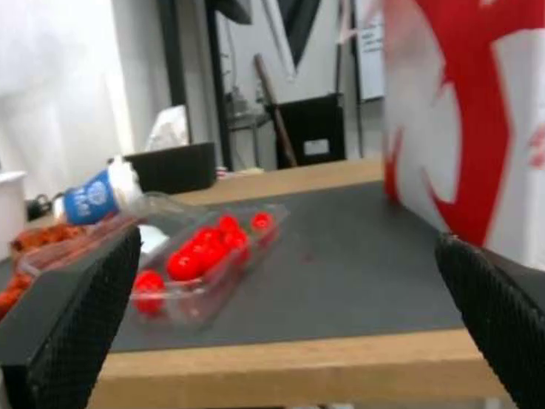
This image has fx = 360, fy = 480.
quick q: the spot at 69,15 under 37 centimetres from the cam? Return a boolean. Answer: False
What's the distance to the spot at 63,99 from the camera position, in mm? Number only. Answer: 887
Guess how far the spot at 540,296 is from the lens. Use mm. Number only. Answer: 82
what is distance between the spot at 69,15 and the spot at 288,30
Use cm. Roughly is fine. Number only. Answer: 71
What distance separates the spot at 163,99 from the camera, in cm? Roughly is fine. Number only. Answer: 108
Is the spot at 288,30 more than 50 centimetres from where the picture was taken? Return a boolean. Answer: True
